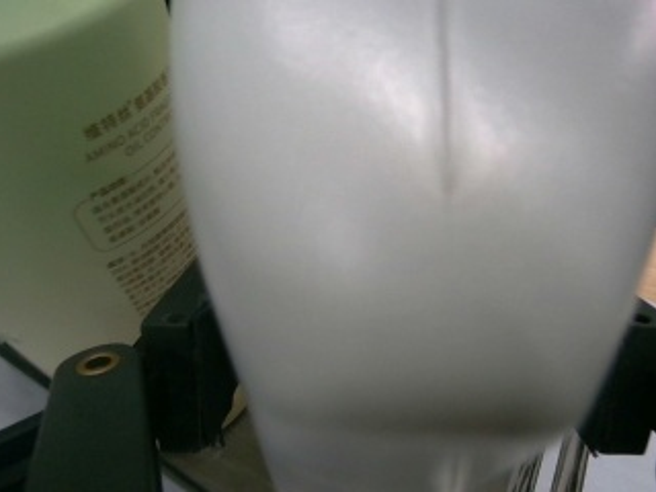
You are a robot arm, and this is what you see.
Question: how far away is the surface at (605, 464) from the camera in this shot
Answer: That's 195 millimetres.

Question: Between the surface at (199, 464) and the surface at (136, 162), which is at greater depth?
Answer: The farther one is the surface at (199, 464).

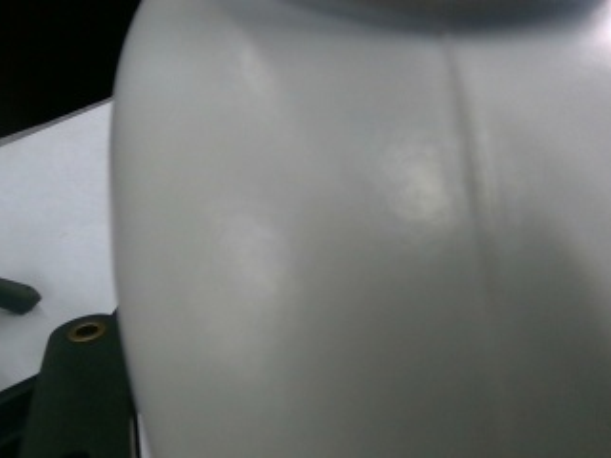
Question: how far away is the surface at (102, 121) from the camera in this shot
Answer: That's 458 millimetres.

